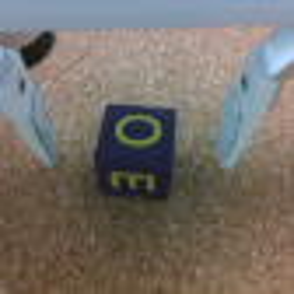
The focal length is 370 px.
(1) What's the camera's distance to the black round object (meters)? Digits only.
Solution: 0.254
